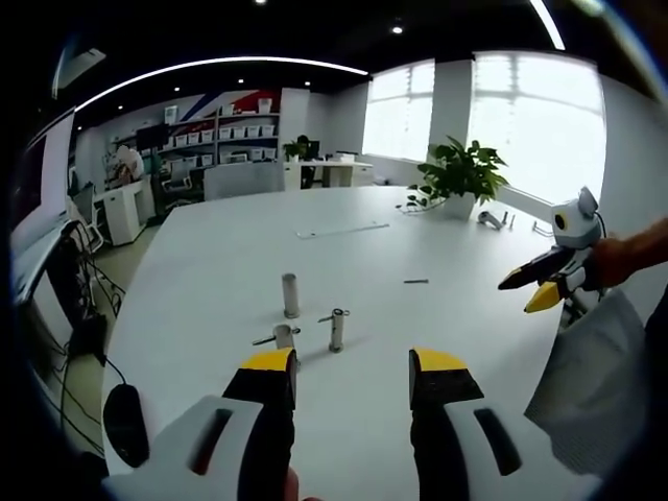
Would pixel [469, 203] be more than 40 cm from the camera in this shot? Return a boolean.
true
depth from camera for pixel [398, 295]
37.2 cm
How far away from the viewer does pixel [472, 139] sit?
215.9 cm
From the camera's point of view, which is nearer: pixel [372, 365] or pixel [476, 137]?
pixel [372, 365]
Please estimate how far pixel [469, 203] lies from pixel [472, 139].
205.1 cm
